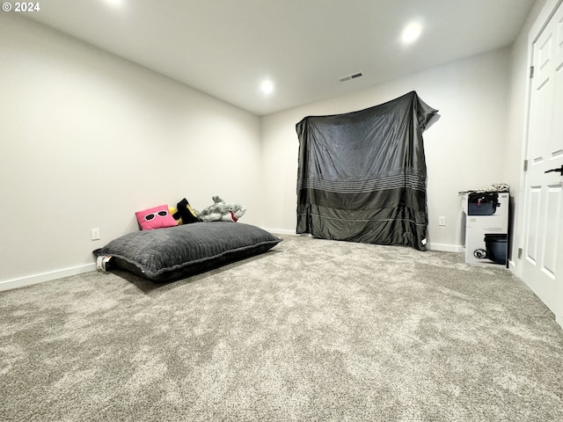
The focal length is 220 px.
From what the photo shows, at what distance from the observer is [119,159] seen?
2.55 metres

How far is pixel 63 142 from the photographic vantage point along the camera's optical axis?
7.08 ft

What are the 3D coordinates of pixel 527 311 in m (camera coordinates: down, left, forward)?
(0.62, -1.52, 1.38)

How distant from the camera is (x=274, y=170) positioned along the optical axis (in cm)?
445

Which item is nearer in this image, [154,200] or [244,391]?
[244,391]

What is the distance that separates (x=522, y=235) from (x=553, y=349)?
127 cm

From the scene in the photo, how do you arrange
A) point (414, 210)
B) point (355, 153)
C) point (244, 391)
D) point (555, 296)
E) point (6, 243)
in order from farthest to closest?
point (355, 153), point (414, 210), point (6, 243), point (555, 296), point (244, 391)

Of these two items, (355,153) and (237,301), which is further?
(355,153)

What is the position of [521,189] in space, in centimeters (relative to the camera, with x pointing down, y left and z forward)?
(-19, -214, 199)

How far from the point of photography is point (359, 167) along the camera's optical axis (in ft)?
11.3

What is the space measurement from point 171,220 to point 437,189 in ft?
11.3

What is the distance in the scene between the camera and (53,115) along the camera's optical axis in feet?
6.90

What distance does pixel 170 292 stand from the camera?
5.70ft

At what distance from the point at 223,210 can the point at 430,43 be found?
308 cm

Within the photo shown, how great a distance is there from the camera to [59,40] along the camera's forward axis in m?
2.14

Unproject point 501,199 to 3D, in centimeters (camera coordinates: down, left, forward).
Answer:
(-12, -214, 217)

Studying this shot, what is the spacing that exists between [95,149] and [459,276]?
3.77m

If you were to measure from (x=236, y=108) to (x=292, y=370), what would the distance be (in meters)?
4.05

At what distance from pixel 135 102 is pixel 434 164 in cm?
386

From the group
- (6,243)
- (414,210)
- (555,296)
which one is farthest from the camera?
(414,210)

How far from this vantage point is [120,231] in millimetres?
2551

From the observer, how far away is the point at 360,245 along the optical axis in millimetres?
3244

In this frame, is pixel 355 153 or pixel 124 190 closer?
pixel 124 190
